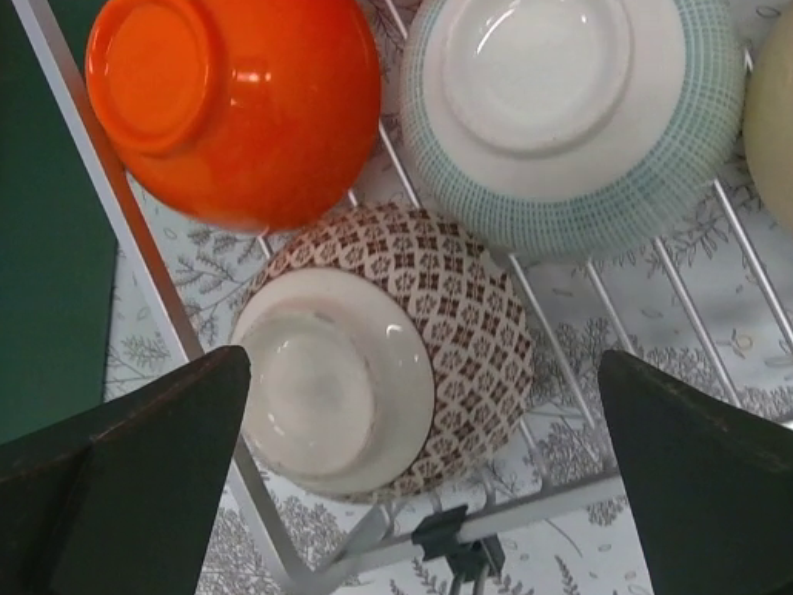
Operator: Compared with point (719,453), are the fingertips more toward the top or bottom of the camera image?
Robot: top
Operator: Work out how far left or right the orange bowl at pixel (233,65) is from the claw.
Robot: left: 6.0 cm
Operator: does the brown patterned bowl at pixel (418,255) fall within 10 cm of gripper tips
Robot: yes
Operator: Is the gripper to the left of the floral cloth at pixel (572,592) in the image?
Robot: yes
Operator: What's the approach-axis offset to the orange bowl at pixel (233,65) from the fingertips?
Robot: 9.2 cm
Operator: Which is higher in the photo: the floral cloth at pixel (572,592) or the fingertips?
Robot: the fingertips
